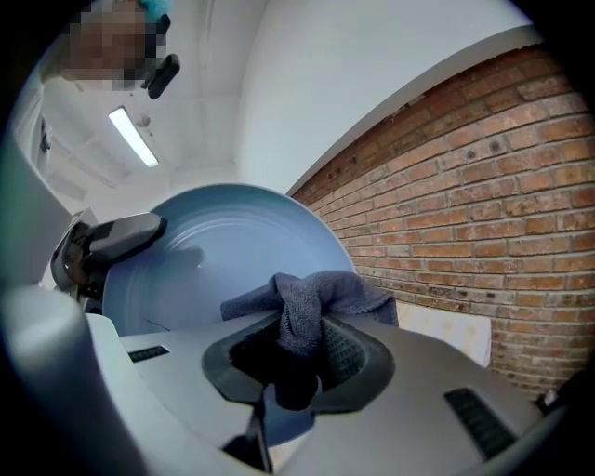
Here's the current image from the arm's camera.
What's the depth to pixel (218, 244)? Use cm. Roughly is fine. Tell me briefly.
Maybe 15 cm.
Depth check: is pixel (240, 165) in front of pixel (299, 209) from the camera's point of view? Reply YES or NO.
NO
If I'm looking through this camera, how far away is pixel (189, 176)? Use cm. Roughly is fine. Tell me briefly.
Approximately 260 cm.
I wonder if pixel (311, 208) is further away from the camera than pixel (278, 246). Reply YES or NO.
YES
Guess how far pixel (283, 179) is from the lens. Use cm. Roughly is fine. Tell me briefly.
Somewhere near 106 cm.
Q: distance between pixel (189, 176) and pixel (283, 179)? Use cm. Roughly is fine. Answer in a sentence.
That's roughly 303 cm.
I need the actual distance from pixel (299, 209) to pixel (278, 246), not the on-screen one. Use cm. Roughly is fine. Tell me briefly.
About 5 cm apart.
